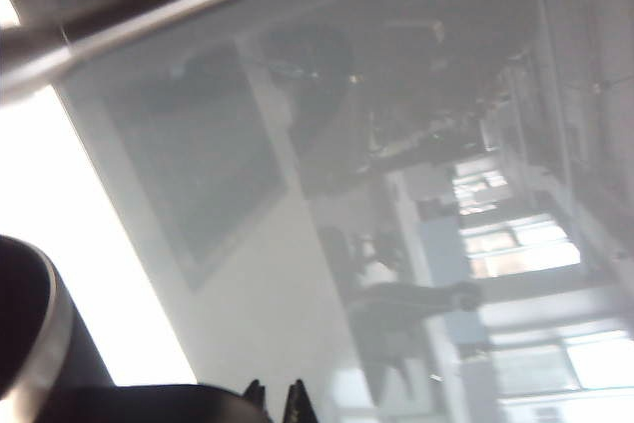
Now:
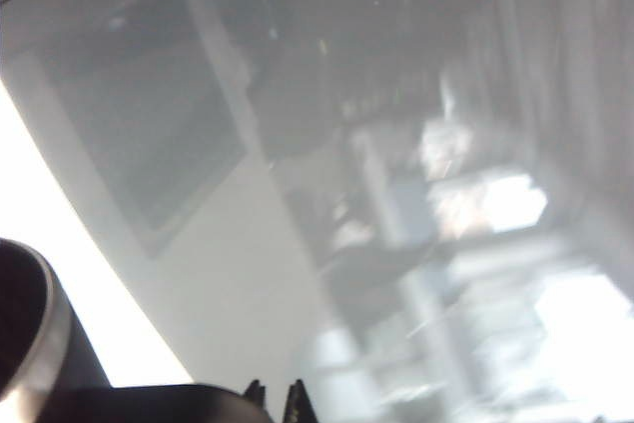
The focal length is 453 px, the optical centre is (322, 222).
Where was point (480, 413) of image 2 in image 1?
out of view
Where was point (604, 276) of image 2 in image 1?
out of view
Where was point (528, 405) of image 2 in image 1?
out of view
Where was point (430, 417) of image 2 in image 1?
out of view
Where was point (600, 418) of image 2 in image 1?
out of view
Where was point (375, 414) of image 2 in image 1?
out of view
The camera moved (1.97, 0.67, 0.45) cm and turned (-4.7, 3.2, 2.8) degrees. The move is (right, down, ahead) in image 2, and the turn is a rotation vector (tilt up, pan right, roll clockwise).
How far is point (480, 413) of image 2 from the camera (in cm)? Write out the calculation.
Same point in image 1: out of view, so can't triangulate
Depth by eye ~ 42.0 cm
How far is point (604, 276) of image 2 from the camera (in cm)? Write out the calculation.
Same point in image 1: out of view, so can't triangulate
Depth by eye ~ 33.9 cm
